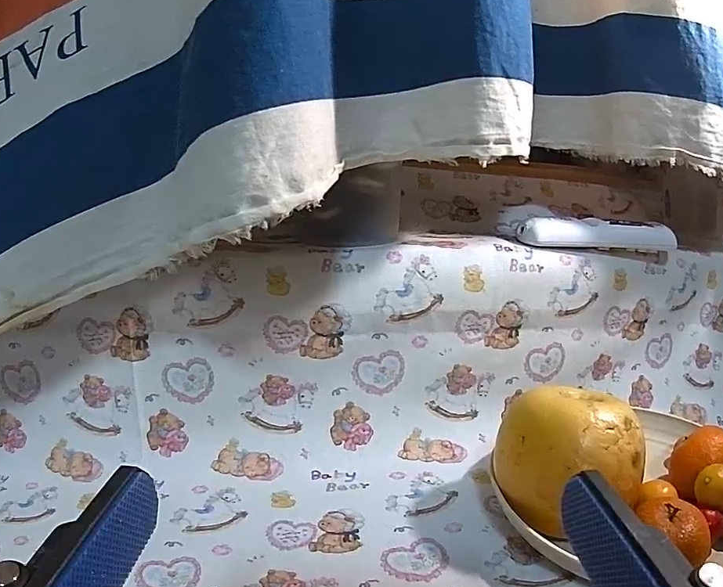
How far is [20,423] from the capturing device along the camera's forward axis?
0.925 ft

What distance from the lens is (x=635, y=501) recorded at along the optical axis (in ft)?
0.679

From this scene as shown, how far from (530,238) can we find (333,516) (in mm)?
239

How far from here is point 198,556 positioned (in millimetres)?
222

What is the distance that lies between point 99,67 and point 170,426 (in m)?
0.239

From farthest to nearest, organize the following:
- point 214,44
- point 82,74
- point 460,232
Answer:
point 460,232
point 82,74
point 214,44

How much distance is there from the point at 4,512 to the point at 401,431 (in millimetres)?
293

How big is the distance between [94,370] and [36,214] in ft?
0.400

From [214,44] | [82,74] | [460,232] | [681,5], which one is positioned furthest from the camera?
[460,232]

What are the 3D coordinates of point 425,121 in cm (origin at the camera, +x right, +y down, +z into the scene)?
(3.7, -10.1, 26.8)

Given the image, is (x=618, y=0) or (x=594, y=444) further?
(x=618, y=0)

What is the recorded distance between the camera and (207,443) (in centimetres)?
31.4

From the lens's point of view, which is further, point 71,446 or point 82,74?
point 71,446

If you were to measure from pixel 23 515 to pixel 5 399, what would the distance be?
0.298ft

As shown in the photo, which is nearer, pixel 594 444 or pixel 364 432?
pixel 594 444

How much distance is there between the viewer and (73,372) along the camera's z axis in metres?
0.290

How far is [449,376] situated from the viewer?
1.123 ft

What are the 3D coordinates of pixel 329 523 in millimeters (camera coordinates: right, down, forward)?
(-19, 133, 256)

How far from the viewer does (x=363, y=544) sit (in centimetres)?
23.9

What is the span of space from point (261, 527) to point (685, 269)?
1.310ft

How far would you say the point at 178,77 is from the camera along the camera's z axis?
0.219m

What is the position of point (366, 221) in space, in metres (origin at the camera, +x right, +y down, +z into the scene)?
(0.004, -0.051, 0.335)

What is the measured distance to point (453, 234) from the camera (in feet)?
1.282
